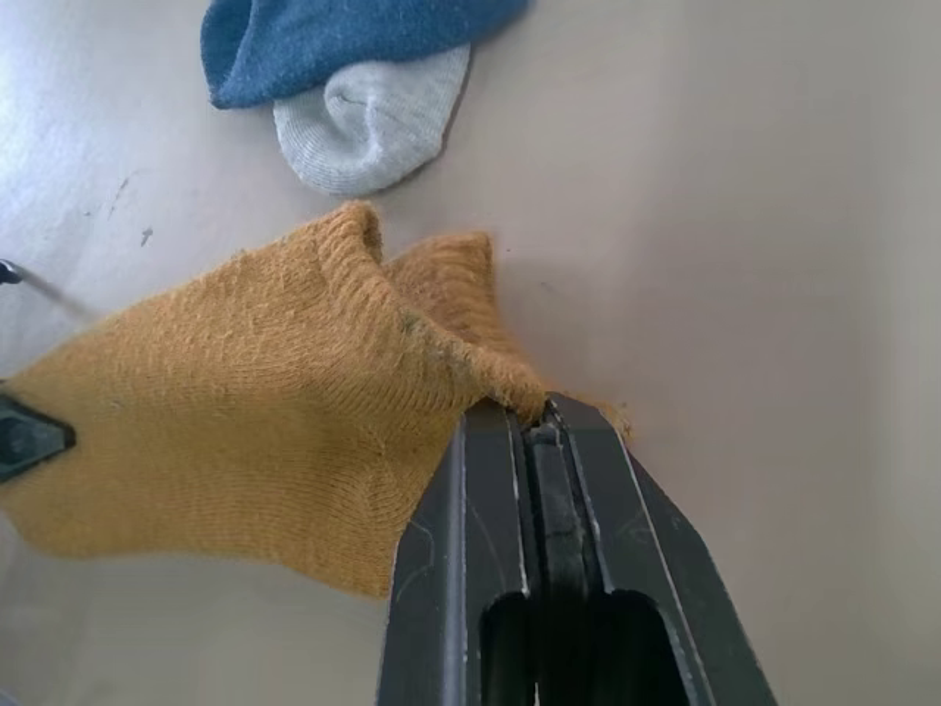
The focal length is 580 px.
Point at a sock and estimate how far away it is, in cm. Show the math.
Pixel: (358, 133)
Edges: (289, 165), (462, 79)
Span in pixels = √((462 - 289)² + (165 - 79)²) = 193 px
Real span ≈ 6.6 cm
Depth = focal length · real span / span in pixels = 580 · 6.6 / 193 = 19.8 cm
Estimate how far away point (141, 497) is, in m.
0.160
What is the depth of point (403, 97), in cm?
18.4
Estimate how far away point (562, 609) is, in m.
0.060
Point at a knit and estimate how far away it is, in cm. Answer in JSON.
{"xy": [269, 50], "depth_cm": 21.6}
